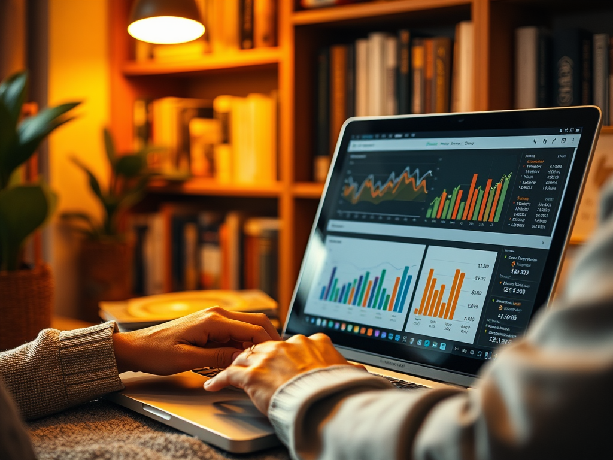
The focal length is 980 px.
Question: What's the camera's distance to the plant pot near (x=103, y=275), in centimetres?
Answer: ~152.6 centimetres.

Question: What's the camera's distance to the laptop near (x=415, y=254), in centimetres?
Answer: ~79.6 centimetres.

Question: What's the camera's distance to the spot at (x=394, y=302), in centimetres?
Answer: ~79.6 centimetres.

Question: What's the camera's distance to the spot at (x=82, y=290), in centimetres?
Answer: ~160.0 centimetres.

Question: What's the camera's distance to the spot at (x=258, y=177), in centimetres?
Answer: ~146.6 centimetres.

